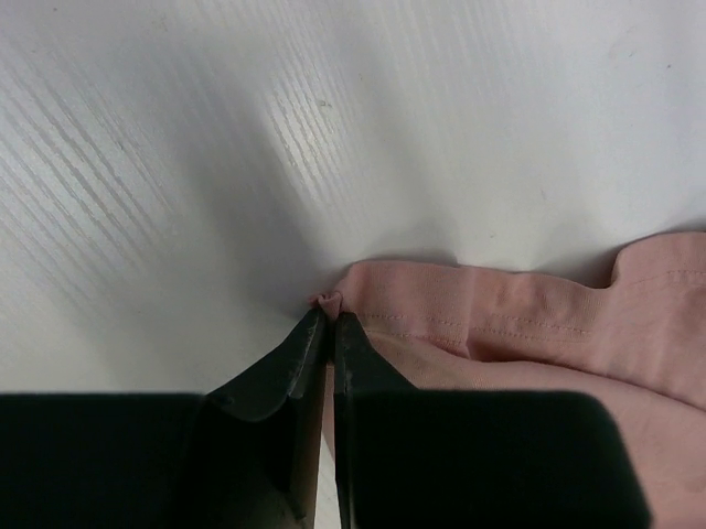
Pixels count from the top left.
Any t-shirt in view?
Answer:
Yes.
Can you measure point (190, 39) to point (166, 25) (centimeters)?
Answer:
0.6
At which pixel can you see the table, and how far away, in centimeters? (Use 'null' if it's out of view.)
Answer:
(332, 132), 12.9 cm
